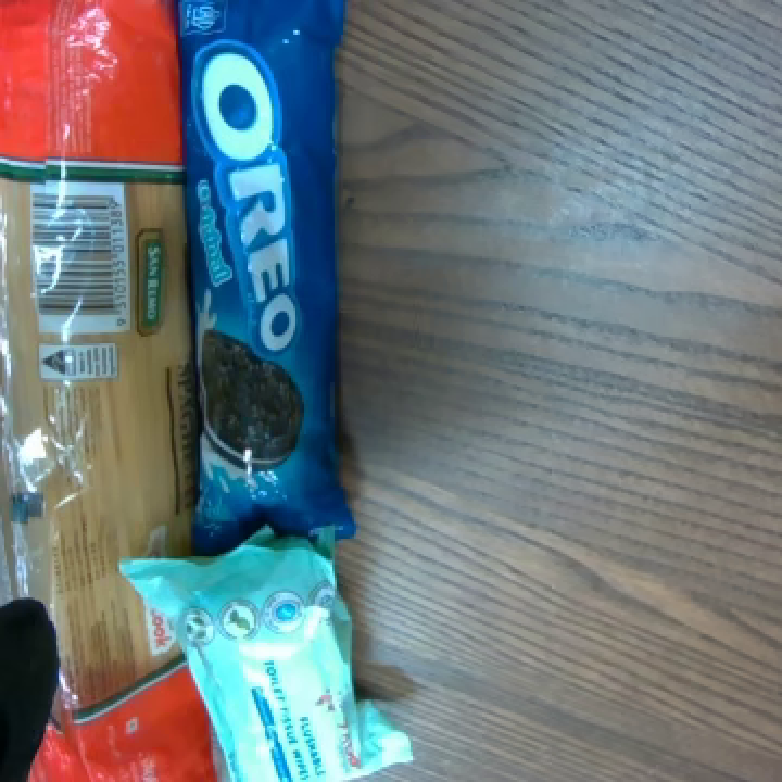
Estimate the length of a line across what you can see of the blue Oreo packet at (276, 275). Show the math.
Physical size ≈ 4.5 cm
Edges: (193, 277), (336, 274)
Size in pixels = √((336 − 193)² + (277 − 274)²) = 143 px
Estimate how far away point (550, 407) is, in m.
0.27
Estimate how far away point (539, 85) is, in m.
0.23
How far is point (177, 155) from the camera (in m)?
0.21
